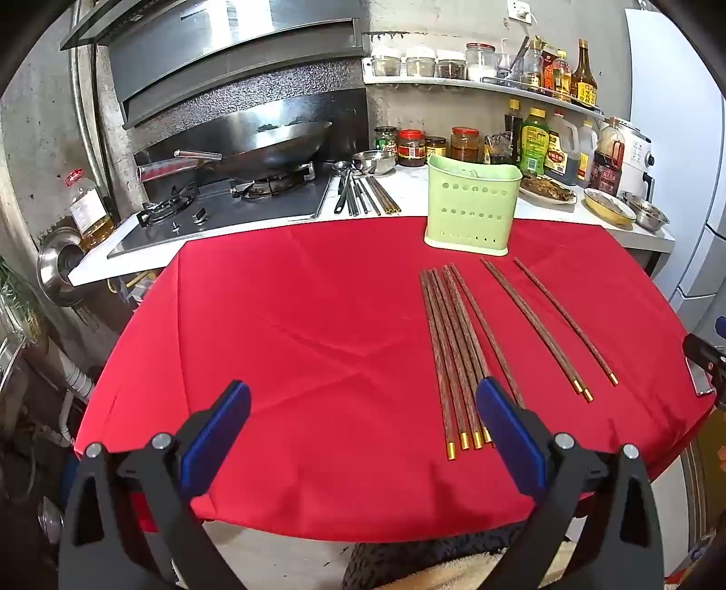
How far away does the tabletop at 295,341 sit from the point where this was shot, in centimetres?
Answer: 31.8 cm
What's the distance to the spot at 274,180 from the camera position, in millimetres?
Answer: 650 mm
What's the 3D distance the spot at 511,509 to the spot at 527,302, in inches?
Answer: 10.3 in
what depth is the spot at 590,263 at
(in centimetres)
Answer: 38.2 cm
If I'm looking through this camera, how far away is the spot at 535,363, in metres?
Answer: 0.264 m
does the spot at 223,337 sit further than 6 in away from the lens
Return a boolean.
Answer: true
